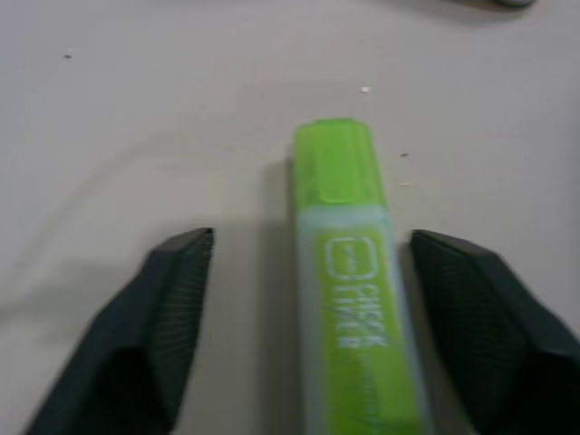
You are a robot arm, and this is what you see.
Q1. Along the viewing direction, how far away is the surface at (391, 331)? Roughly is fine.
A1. 75 millimetres

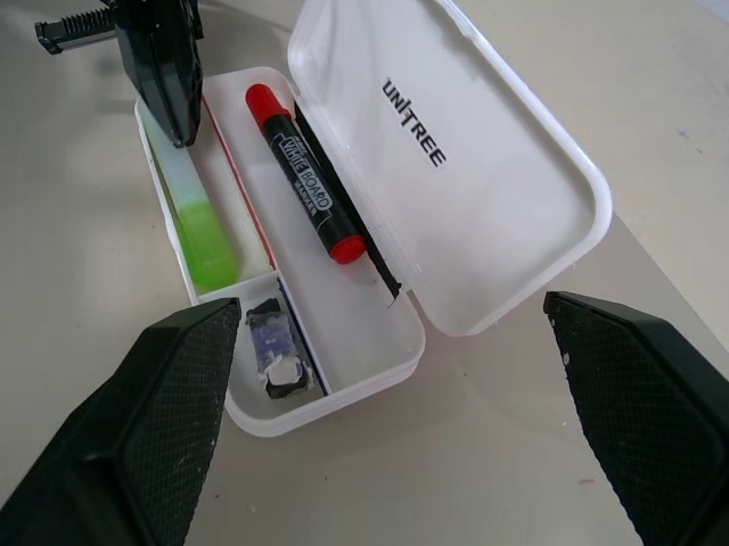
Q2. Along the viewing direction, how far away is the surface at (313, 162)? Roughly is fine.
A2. 219 millimetres

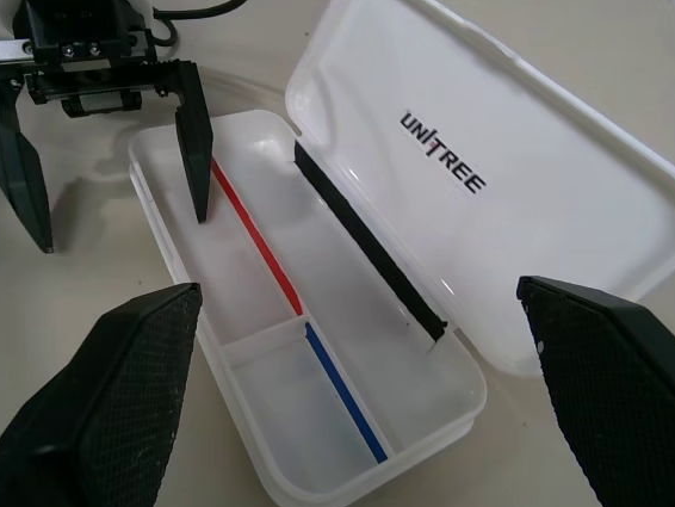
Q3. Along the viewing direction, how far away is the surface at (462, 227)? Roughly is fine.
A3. 191 millimetres

